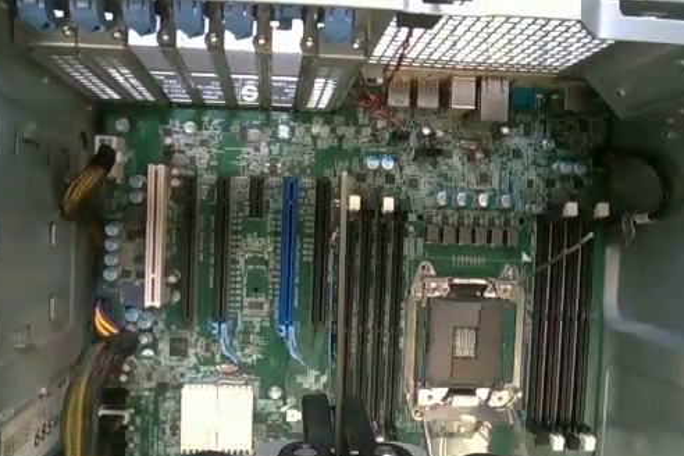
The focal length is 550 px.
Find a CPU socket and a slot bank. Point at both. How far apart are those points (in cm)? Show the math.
CPU socket: pixel (465, 345), depth ≈ 35.1 cm
Slot bank: pixel (373, 313), depth ≈ 34.7 cm
Difference across the image ≈ 6.3 cm
Depth difference = 35.1 − 34.7 = 0.4 cm
Distance = √(difference across the image² + depth difference²) = √(6.3² + 0.4²) = 6.3 cm
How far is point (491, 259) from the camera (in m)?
0.351
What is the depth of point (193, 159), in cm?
34.1
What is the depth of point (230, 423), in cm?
34.3
